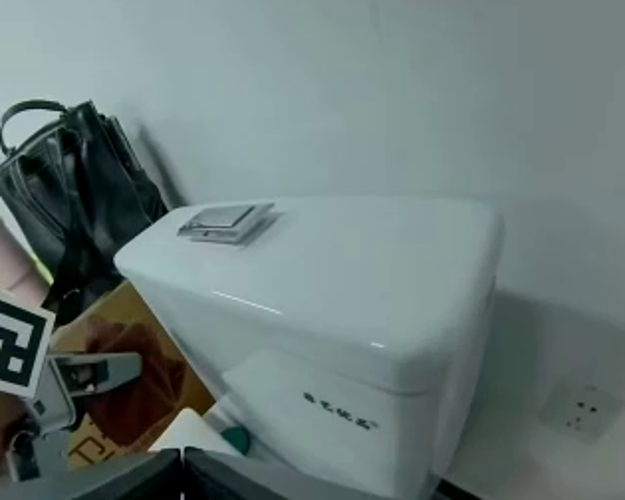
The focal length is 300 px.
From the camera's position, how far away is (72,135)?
0.374 m

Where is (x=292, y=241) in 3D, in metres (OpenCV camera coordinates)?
(-0.012, -0.006, 0.193)

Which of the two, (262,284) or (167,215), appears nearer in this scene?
(262,284)

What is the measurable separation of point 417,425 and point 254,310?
9.9cm

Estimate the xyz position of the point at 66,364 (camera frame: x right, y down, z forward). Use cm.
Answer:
(-17.6, 8.3, 15.8)

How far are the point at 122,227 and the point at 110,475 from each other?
18.63 inches

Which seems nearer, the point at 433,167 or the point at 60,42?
the point at 433,167

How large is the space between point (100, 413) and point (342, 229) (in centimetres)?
25.5

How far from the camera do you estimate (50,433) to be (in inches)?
5.04

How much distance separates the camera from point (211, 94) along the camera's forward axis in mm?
358

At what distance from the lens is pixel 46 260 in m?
0.395

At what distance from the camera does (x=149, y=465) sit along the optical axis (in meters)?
0.068

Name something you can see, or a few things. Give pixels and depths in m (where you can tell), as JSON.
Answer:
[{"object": "wall socket", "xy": [578, 409]}, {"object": "tank", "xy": [364, 258], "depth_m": 0.160}, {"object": "toilet", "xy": [344, 304], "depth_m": 0.137}, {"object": "flush button", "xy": [227, 221], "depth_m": 0.220}]

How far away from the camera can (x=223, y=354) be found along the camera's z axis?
23.5 cm

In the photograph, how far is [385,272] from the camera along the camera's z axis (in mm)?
147

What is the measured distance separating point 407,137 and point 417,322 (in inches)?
8.16

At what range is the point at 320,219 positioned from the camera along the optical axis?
20.5cm

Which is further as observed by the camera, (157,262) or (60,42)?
(60,42)
